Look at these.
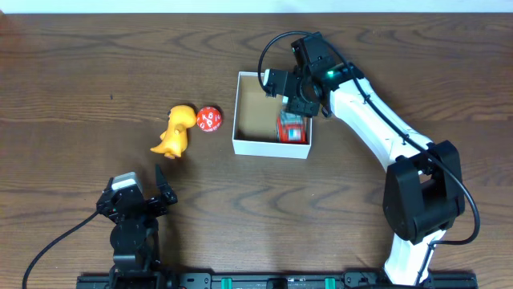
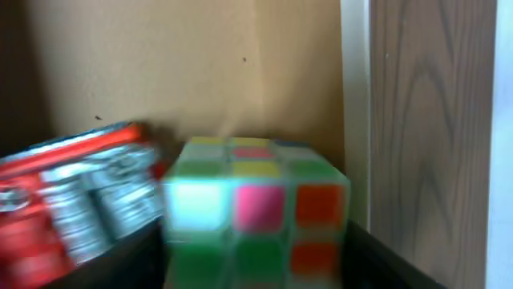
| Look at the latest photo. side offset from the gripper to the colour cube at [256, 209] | Right by 0.1 cm |
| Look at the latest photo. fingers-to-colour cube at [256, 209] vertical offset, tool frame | Up by 1.9 cm |
